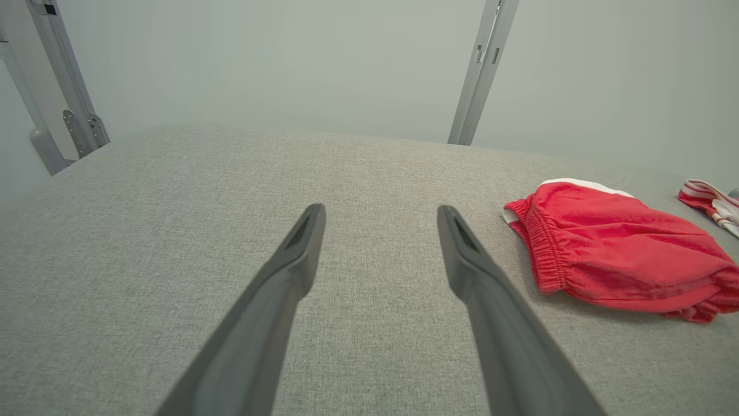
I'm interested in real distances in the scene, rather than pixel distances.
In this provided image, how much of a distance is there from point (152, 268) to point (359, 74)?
618 mm

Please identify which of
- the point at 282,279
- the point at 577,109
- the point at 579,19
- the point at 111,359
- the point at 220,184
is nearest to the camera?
the point at 282,279

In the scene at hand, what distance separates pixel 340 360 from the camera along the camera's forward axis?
0.175 meters

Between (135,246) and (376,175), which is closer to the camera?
(135,246)

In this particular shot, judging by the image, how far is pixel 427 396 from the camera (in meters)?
0.165

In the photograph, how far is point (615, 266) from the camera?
19.8cm

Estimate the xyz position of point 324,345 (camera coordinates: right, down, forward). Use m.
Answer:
(-0.029, 0.096, 0.180)

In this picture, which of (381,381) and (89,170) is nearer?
(381,381)

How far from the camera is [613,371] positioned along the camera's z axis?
18.6 cm

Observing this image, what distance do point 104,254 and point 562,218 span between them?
1.268ft

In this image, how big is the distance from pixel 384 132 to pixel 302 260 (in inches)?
28.57

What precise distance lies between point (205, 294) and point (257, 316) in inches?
6.57

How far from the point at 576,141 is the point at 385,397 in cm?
91.0

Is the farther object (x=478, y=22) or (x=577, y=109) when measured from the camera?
(x=577, y=109)

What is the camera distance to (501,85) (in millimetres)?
716

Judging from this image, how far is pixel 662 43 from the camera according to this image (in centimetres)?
64.4

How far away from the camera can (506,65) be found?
68.8 cm

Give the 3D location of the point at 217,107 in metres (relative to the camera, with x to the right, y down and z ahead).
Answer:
(-0.399, -0.241, 0.730)

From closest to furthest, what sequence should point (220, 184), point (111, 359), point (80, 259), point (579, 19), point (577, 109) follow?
point (111, 359) → point (80, 259) → point (220, 184) → point (579, 19) → point (577, 109)

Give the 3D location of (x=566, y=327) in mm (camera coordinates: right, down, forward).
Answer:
(149, 98, 207)

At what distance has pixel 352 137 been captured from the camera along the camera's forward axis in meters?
0.453

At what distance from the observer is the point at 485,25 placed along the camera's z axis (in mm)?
634

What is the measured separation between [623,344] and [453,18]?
66.6 cm
